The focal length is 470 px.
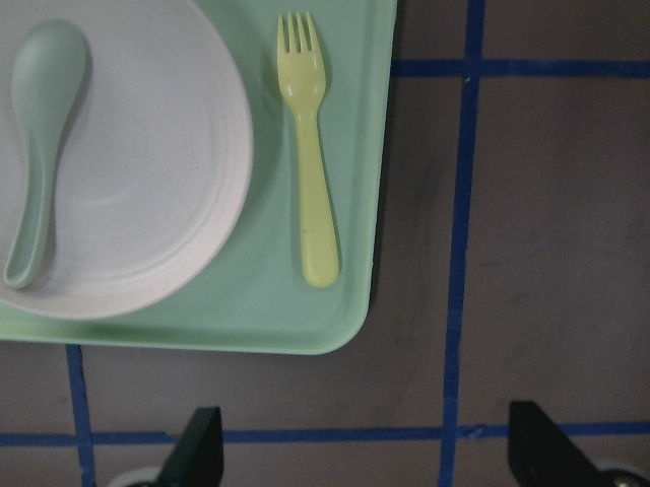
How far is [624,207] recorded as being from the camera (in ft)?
0.958

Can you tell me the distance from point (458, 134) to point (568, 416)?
20.8 cm

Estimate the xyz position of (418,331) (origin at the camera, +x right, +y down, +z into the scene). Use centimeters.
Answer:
(6.0, 5.6, 30.5)

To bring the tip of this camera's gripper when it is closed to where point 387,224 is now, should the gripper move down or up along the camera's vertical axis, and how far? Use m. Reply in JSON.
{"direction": "up", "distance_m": 0.070}

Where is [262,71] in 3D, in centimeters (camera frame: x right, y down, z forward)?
(-3.6, -9.8, 26.7)

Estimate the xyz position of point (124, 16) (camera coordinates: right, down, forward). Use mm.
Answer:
(-107, -122, 250)

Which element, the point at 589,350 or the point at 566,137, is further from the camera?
the point at 589,350

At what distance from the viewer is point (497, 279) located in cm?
29.9

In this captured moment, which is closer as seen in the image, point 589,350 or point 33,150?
point 33,150

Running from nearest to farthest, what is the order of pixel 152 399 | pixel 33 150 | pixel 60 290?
pixel 33 150 < pixel 60 290 < pixel 152 399

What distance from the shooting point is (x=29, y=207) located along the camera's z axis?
0.274 m

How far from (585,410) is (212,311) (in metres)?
0.260

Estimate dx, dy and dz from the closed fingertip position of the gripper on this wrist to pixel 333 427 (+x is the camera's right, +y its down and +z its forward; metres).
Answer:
(-0.007, 0.065, 0.157)

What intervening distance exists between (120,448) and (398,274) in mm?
219

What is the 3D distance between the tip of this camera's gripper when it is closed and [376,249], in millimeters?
144

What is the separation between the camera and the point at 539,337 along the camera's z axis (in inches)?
12.15

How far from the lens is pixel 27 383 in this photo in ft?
0.991

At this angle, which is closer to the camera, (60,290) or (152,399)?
(60,290)

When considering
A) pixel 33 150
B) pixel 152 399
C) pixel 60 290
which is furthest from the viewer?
pixel 152 399

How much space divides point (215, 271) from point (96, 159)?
93 mm

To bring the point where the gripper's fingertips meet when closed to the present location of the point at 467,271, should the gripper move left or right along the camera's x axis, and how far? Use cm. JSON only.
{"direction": "right", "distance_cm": 7.7}

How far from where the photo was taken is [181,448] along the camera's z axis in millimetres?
120

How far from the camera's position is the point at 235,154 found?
0.265 meters

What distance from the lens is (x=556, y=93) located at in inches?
10.87

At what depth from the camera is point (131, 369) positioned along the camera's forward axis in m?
0.303

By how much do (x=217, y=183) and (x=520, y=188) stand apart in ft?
0.596
